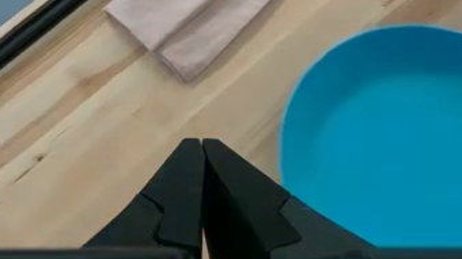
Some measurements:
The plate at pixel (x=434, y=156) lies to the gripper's right.
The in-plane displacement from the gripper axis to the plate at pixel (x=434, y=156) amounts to 238 millimeters right and 147 millimeters down.
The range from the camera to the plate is 409 millimeters.
